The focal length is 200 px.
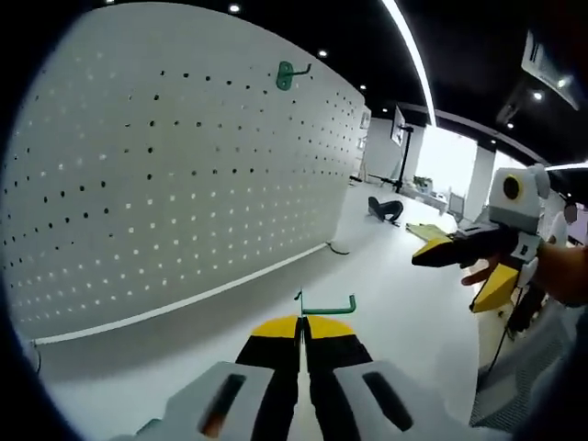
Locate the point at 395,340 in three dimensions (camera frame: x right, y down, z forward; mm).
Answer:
(143, 171, 225)

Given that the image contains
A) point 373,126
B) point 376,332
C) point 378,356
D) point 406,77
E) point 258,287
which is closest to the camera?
point 378,356

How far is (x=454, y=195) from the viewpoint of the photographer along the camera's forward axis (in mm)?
2731

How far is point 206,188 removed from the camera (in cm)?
19.8

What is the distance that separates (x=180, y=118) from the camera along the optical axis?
14.3 centimetres

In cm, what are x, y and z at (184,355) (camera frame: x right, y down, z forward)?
(-13.1, 14.9, 15.6)

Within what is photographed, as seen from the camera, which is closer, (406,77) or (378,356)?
(378,356)

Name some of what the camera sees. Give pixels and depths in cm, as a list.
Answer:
- pegboard [184, 183]: 17.6 cm

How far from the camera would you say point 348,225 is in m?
0.64

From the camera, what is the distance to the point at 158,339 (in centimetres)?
15.9

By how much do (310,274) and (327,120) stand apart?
11.05 inches

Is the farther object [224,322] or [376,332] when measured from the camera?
[376,332]

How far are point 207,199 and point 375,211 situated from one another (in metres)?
0.69

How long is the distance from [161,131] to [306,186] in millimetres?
244

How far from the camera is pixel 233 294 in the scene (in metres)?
0.27

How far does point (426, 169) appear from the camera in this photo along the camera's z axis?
4.04m

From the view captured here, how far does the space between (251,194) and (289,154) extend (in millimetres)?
83

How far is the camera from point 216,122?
0.17 meters
